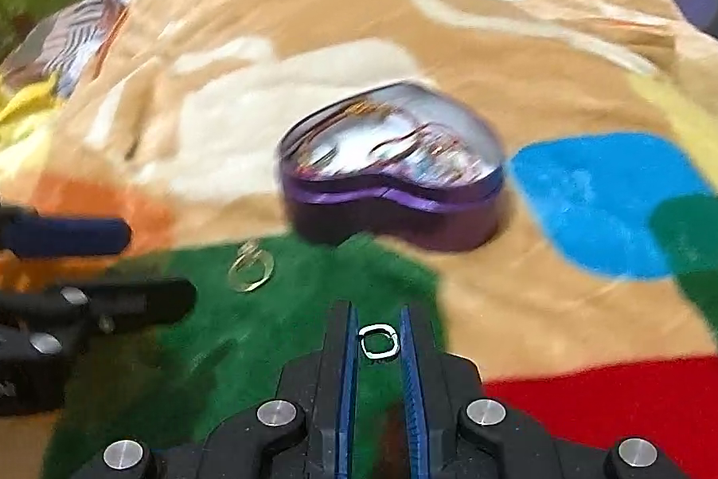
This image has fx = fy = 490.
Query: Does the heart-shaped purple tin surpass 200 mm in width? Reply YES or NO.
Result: NO
